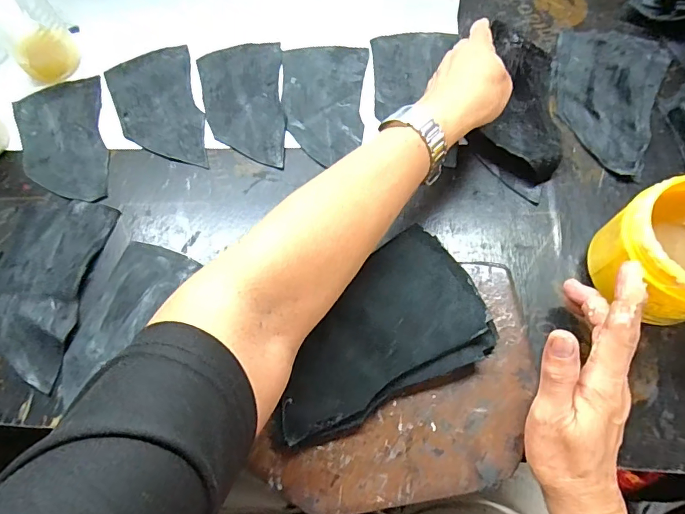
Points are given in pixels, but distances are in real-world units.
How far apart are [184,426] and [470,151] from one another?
353 mm

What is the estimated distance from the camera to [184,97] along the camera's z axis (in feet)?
1.515

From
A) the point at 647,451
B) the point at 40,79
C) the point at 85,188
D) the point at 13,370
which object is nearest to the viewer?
the point at 647,451

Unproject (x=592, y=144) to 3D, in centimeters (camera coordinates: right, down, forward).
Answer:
(23.8, -10.7, 41.6)

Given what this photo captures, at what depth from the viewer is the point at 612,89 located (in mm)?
437

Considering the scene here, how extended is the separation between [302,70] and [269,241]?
0.295 meters

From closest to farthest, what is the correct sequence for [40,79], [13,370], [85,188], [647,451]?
1. [647,451]
2. [13,370]
3. [85,188]
4. [40,79]

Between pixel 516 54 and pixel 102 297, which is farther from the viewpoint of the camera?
pixel 516 54

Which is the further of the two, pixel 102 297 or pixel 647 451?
pixel 102 297

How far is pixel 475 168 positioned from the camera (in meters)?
0.419

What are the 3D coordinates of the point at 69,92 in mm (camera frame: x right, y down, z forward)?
(-293, -176, 468)

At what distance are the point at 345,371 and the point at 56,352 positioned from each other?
0.256 metres

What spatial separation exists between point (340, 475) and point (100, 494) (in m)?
0.194

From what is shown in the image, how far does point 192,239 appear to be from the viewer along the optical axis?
408 mm

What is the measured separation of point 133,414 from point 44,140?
39.4cm

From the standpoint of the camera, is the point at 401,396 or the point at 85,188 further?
the point at 85,188

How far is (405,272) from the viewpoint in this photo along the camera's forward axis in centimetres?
34.4

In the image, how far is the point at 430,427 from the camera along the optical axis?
321mm

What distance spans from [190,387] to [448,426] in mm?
205

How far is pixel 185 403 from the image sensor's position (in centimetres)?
18.6

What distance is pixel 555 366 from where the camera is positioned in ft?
0.899

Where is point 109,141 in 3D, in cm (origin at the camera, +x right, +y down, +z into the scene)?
(-23.7, -11.8, 44.5)

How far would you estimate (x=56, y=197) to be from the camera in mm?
421
